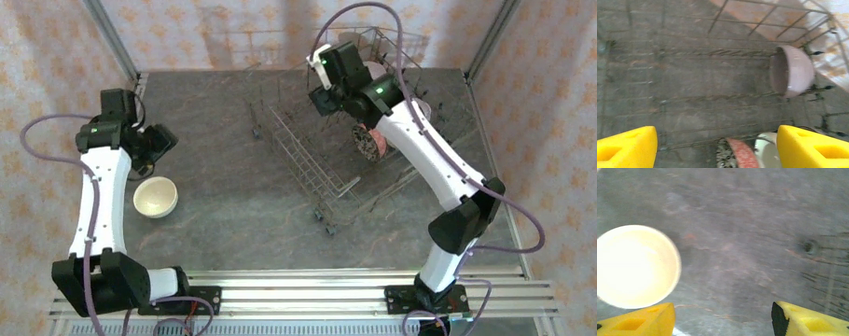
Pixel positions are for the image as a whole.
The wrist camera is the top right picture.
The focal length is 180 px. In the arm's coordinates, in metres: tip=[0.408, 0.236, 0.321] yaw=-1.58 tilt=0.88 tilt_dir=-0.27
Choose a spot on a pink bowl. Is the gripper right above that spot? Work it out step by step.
Pink bowl: at (791, 71)
Going straight down, the gripper lands at: (673, 138)
Gap right in the picture ≈ 0.192 m
Gap up in the picture ≈ 0.114 m
Picture right, in the arm's axes = (cos(yaw), sin(yaw)) = (cos(-1.58), sin(-1.58)) = (-0.009, -1.000)
Picture up, in the arm's axes = (-sin(yaw), cos(yaw)) = (1.000, -0.009)
Move = gap right · picture right + gap up · picture up = 0.192 · (-0.009, -1.000) + 0.114 · (1.000, -0.009) = (0.112, -0.193) m
New position = tip + move = (0.408, 0.236) + (0.112, -0.193) = (0.520, 0.043) m
Distance to move = √(0.112² + (-0.193)²) = 0.223 m
Lined up (within 0.02 m)? 0.223 ≥ 0.02, so no
